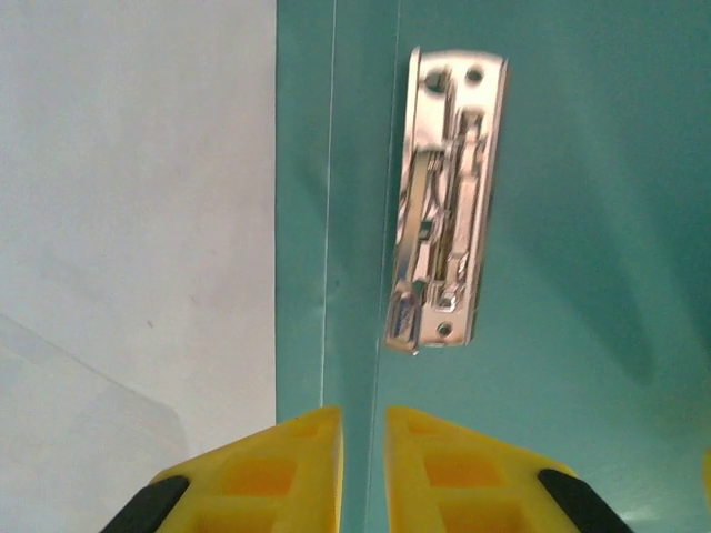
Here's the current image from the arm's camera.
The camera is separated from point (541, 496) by 5.7 cm.
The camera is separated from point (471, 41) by 13.9 cm.
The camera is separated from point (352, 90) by 14.1 cm.
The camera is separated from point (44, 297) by 15.6 cm.
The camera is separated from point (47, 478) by 17.6 cm.
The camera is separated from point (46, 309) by 15.7 cm.
